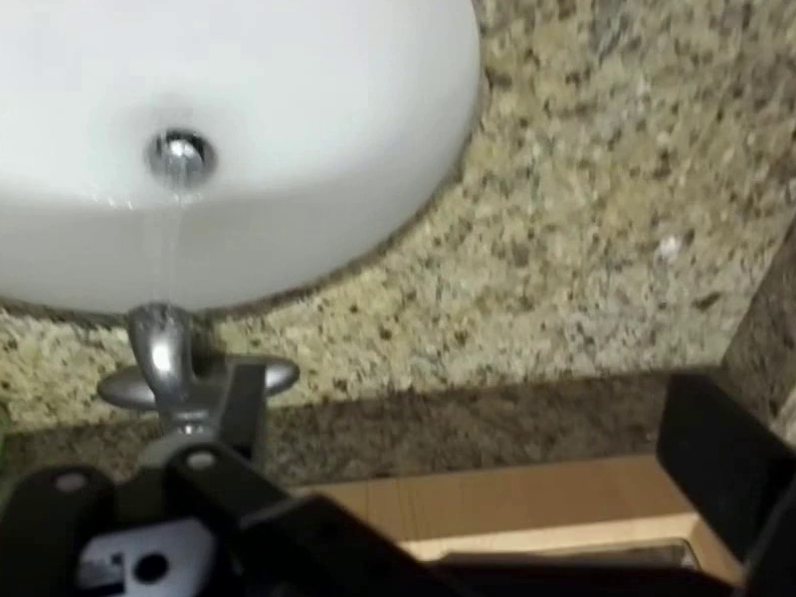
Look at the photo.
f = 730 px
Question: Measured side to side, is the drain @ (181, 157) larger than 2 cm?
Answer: Yes

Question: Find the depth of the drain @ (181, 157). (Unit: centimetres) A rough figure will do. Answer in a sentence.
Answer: Seen from the camera, the drain @ (181, 157) lies at a depth of 44 cm.

